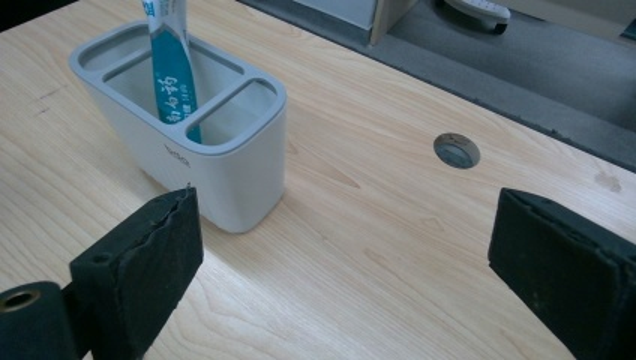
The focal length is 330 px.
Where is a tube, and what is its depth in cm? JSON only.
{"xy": [176, 63], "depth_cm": 22.0}
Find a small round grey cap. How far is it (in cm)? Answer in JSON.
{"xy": [456, 147], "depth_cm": 35.0}
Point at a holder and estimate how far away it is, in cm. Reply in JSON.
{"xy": [195, 126], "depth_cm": 21.0}
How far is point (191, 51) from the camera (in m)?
0.244
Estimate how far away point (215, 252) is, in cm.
26.4
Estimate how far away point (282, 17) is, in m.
1.561
